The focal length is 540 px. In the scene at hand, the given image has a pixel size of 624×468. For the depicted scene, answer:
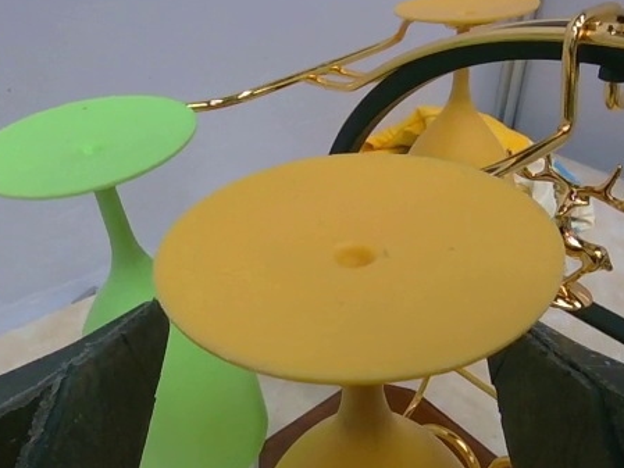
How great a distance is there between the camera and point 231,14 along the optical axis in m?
0.51

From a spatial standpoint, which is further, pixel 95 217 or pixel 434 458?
pixel 95 217

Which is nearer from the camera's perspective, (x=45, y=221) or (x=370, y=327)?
(x=370, y=327)

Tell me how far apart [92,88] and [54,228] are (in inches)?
5.14

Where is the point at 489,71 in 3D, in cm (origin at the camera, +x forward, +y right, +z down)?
(78.7, 25.9, -23.6)

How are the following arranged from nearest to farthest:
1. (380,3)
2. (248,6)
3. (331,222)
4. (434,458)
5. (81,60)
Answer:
(331,222), (434,458), (81,60), (248,6), (380,3)

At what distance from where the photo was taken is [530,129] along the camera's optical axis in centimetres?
82.2

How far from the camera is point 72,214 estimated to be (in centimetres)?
49.8

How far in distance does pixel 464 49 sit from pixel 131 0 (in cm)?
36.5

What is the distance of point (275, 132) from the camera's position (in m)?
0.60

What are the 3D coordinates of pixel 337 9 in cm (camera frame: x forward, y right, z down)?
(58.0, 2.7, -23.9)

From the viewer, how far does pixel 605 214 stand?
604 millimetres

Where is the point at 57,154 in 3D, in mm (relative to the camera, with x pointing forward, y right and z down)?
(176, -82, -25)

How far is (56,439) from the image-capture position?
90 mm

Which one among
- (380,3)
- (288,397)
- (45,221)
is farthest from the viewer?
(380,3)

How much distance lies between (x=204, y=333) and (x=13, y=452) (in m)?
0.03

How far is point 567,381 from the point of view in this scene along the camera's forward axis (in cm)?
9.6

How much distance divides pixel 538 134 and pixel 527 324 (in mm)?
815

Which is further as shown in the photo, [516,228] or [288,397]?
[288,397]

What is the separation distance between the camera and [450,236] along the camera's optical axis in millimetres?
99

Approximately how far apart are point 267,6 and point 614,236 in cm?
43.0

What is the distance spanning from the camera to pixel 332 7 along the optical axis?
0.58 m

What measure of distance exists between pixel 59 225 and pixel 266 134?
0.749ft
